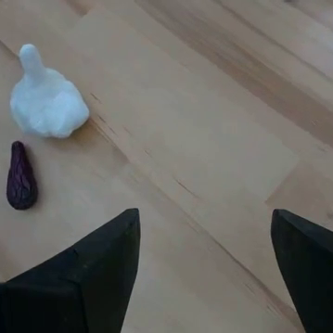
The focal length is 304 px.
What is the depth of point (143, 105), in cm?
26.3
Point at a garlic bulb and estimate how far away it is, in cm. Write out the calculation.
Position in the image: (48, 100)
Opposite edges: (16, 122), (62, 75)
Apparent span = sqrt((62 - 16)^2 + (122 - 75)^2) = 66 px
Real span ≈ 5.1 cm
Depth = focal length * real span / apparent span = 304 * 5.1 / 66 = 23.5 cm
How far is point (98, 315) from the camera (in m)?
0.067
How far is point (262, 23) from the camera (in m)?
0.268
